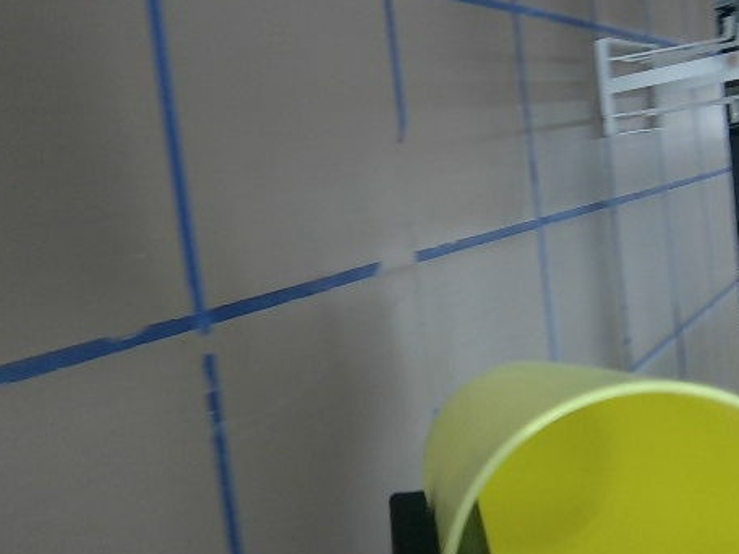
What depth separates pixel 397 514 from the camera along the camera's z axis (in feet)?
0.48

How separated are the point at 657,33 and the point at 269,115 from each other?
3.133 feet

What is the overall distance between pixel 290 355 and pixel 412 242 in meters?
0.18

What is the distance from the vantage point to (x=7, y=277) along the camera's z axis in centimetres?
37.4

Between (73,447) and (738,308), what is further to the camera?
(738,308)

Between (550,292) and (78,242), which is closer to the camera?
(78,242)

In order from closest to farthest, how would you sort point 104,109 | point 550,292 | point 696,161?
point 104,109, point 550,292, point 696,161

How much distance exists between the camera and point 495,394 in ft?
0.55

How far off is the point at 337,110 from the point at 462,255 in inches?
8.20

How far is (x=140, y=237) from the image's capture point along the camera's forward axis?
436mm

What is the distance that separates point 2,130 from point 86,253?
0.07 meters

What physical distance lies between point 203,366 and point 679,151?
3.632ft

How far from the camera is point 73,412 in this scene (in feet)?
1.30

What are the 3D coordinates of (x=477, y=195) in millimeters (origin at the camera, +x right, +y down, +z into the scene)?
(108, -82, 748)

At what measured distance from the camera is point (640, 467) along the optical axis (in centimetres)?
19.1

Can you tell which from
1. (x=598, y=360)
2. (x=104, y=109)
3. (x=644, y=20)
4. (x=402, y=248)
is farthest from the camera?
(x=644, y=20)

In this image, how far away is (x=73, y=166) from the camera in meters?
0.41

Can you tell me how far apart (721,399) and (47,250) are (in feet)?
1.11

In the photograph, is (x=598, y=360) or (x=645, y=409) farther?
(x=598, y=360)

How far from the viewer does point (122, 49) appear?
433mm

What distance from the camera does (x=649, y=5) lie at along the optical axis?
1.22 meters

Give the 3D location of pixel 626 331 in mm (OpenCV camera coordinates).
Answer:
(362, 76, 1057)

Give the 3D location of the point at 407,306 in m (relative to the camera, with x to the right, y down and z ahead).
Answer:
(0.033, 0.026, 0.642)
